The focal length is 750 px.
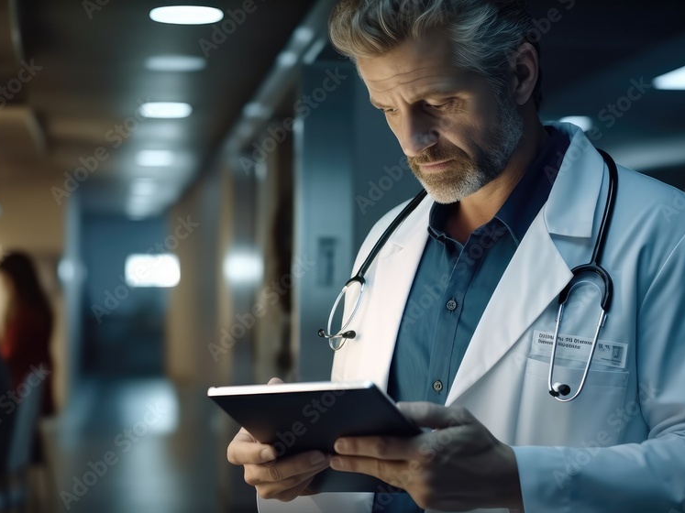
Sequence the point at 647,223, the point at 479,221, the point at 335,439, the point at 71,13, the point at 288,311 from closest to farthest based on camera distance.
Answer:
the point at 335,439 < the point at 647,223 < the point at 479,221 < the point at 71,13 < the point at 288,311

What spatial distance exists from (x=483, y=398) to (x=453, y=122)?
415 mm

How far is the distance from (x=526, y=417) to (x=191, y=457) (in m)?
3.60

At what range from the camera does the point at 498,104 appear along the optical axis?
3.78 feet

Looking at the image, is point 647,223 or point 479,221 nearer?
point 647,223

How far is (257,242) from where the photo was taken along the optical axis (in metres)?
4.39

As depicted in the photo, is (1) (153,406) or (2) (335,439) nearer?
(2) (335,439)

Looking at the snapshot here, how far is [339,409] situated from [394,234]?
0.65 m

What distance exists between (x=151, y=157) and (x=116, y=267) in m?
0.68

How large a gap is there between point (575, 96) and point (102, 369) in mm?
2867

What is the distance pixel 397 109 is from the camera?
115 centimetres

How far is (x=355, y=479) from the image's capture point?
100 cm

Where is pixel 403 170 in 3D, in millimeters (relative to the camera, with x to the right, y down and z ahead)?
(193, -274, 2396)

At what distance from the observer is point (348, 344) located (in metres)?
1.33

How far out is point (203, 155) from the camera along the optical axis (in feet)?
15.4

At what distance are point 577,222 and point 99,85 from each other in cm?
312

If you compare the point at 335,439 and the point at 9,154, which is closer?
the point at 335,439

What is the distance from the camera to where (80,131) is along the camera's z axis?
399 cm

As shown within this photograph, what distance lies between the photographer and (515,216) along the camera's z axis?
1.20 meters

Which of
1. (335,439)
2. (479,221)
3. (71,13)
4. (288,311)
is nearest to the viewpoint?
(335,439)

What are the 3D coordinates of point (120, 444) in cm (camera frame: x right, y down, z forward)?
(-122, 103, 412)

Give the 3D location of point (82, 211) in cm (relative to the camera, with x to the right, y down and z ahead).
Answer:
(-139, -24, 403)

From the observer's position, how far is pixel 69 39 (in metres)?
3.21
